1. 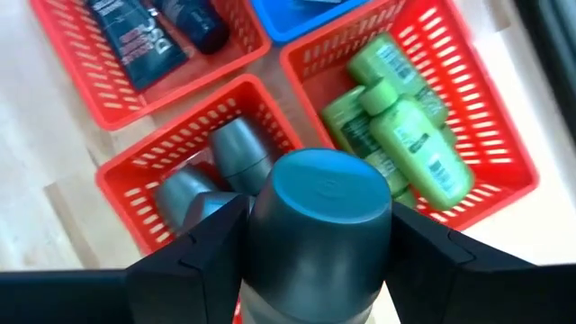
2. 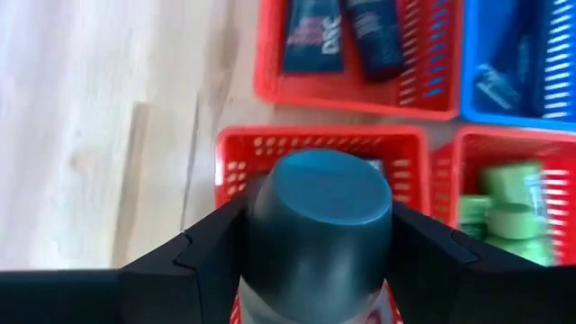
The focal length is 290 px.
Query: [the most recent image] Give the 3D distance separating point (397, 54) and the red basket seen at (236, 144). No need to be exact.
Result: 12 cm
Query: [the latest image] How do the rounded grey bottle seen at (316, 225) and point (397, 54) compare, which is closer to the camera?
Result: The rounded grey bottle seen at (316, 225)
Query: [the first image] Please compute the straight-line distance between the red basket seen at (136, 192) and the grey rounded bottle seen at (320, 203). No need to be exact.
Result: 16 cm
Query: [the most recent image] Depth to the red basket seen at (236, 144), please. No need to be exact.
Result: 16 cm
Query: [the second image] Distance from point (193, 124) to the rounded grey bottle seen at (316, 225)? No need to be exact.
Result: 16 cm
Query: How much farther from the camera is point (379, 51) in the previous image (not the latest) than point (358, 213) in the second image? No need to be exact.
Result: 13 cm
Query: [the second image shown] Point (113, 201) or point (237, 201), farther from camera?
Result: Point (113, 201)
